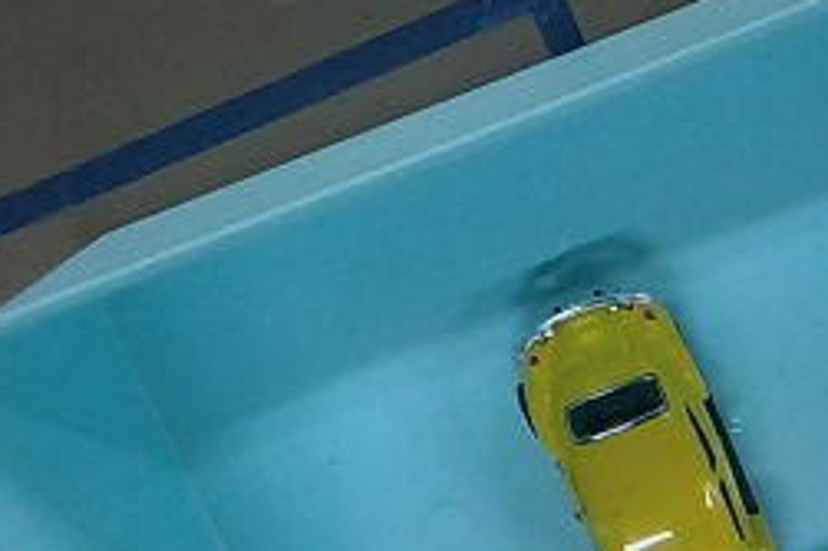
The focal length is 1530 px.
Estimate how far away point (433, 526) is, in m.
0.431
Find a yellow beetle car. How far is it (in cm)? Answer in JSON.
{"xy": [615, 394], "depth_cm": 38.9}
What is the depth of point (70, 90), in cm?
40.8
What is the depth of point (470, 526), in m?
0.431
